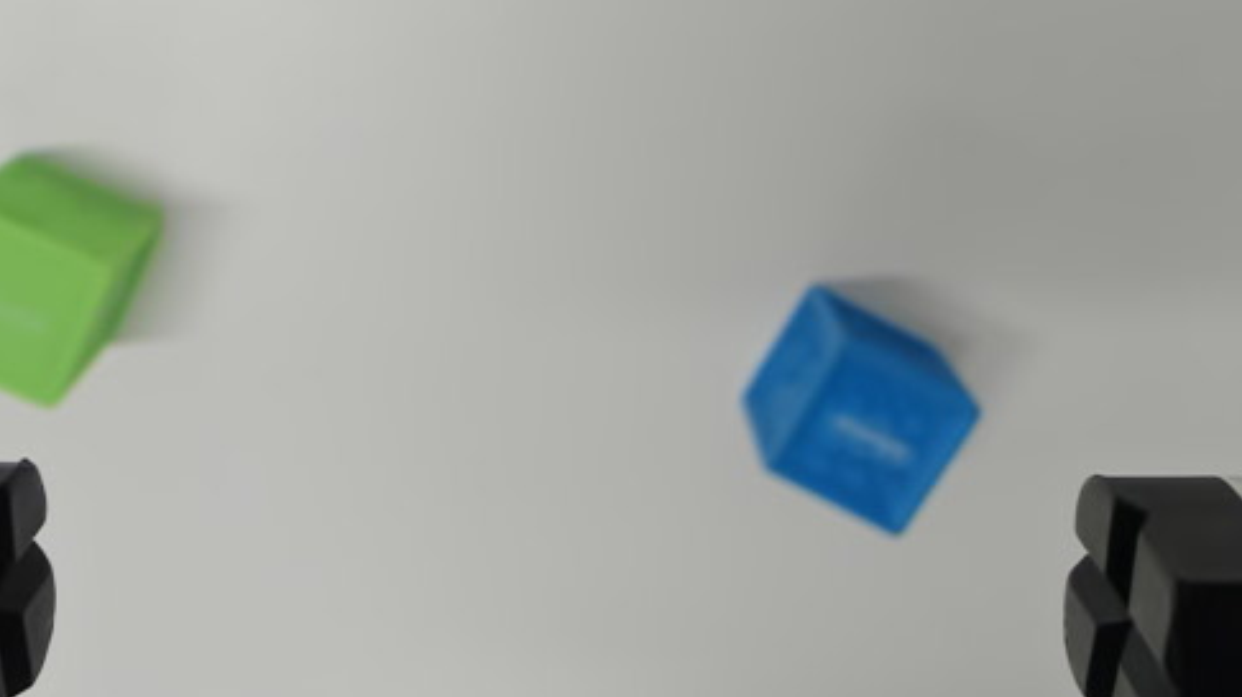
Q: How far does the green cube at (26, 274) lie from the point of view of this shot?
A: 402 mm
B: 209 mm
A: A: 402 mm
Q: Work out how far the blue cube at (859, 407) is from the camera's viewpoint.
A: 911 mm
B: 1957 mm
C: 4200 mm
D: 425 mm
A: D: 425 mm
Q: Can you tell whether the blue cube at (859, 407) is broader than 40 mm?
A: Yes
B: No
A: A: Yes
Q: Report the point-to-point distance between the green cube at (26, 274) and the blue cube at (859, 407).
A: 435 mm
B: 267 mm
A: B: 267 mm
